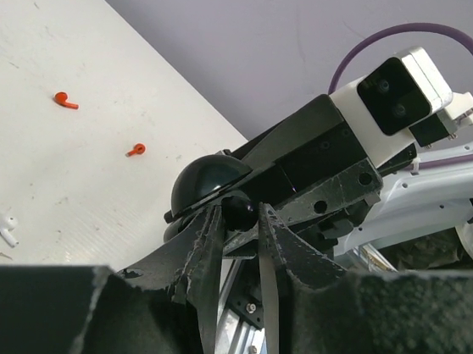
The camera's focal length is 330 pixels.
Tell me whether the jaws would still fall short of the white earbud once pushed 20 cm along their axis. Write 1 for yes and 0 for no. 0
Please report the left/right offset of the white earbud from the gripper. 23.5 cm left
